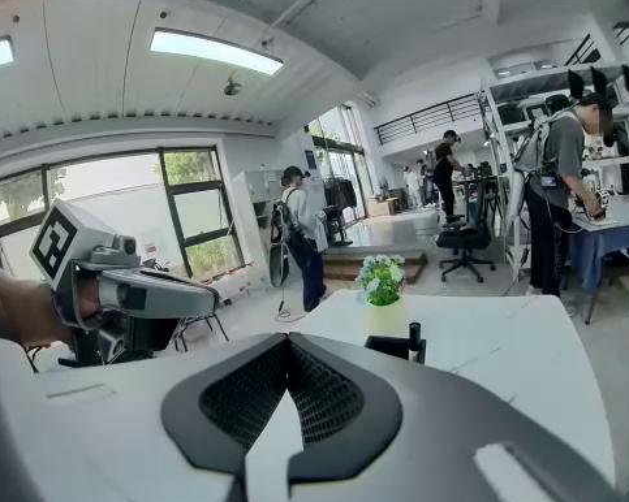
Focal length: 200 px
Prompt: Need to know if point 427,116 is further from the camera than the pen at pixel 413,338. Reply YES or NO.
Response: YES

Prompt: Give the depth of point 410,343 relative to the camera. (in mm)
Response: approx. 252 mm

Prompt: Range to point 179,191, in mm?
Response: approx. 2449 mm

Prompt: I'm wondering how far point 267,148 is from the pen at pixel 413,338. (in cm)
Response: approx. 386 cm

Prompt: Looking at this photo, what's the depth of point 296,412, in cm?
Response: approx. 29 cm

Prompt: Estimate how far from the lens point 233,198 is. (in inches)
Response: approx. 115 in

